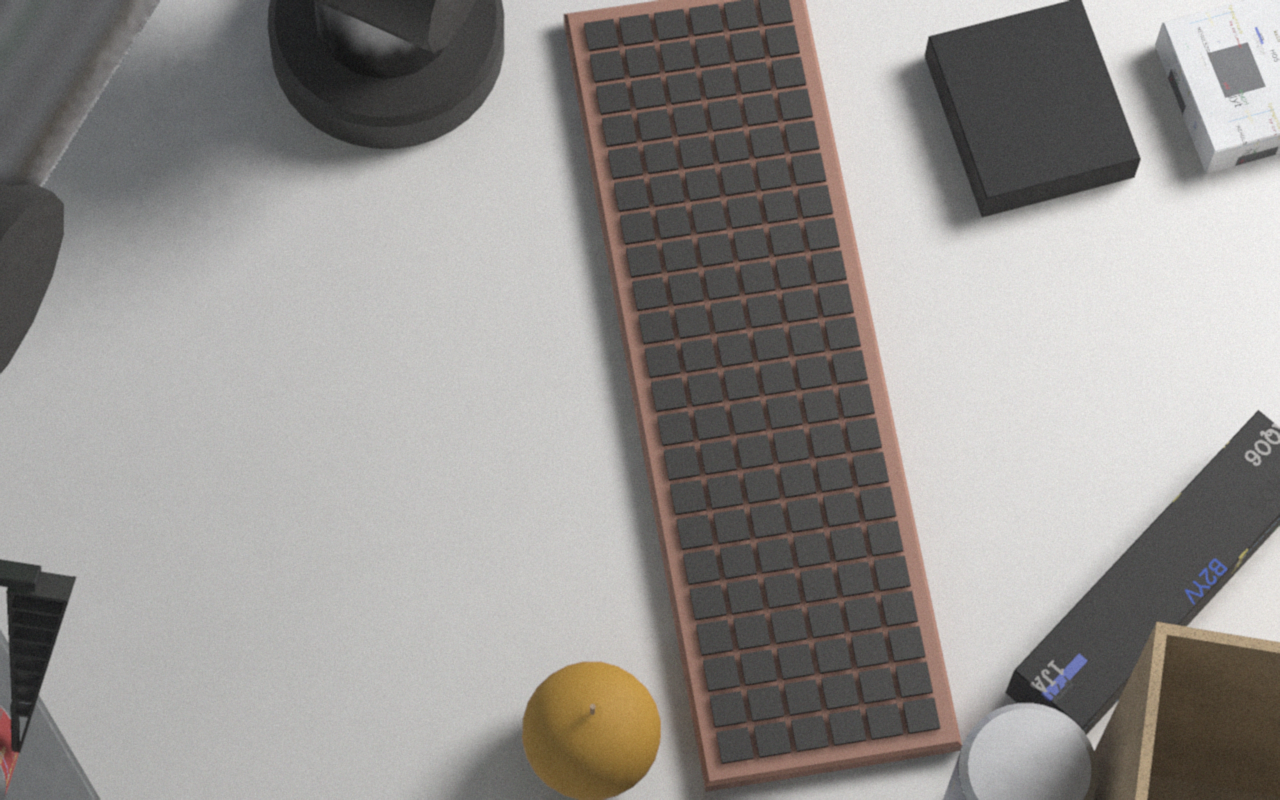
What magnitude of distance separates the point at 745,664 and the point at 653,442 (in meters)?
0.128

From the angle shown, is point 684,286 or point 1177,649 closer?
point 1177,649

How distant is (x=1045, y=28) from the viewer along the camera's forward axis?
6.818 ft

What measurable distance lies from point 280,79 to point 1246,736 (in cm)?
61.7

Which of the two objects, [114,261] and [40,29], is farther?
[114,261]

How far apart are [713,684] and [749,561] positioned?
0.222 ft

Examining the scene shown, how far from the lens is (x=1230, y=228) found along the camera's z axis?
6.779 feet

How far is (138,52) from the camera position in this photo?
2.087 meters

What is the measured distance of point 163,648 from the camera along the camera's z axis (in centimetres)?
196.6

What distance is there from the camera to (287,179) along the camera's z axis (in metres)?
2.062

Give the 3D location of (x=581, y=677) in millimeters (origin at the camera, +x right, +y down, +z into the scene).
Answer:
(-29, 136, 1905)

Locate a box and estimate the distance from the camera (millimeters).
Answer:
(1031,107), 2061 millimeters

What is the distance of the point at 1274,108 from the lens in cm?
206.1

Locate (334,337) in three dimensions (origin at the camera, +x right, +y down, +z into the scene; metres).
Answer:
(-0.159, -0.033, 2.030)

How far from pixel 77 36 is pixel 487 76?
50.5cm

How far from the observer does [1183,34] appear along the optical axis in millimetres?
2075

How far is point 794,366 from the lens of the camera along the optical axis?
6.614ft

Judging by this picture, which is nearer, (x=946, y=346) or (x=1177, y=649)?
(x=1177, y=649)
